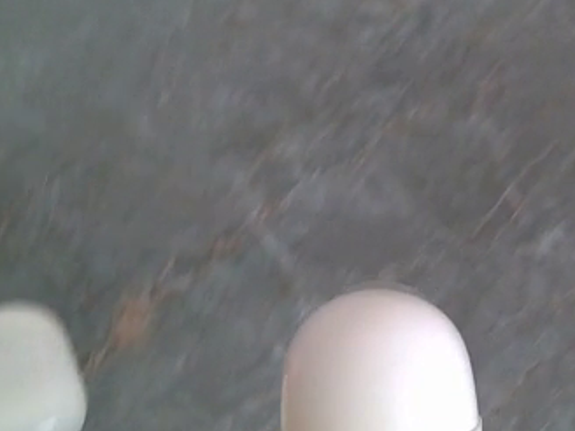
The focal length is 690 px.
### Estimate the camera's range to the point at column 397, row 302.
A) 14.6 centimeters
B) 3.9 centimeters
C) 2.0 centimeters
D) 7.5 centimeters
D

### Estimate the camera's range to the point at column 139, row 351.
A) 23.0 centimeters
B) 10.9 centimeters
A

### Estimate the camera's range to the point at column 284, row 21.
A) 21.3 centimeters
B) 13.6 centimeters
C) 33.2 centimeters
C

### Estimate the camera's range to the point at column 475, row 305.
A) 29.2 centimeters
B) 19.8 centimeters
A

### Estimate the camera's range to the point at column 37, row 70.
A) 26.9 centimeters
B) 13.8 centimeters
A

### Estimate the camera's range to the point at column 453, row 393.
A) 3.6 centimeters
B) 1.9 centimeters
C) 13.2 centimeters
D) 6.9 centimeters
D

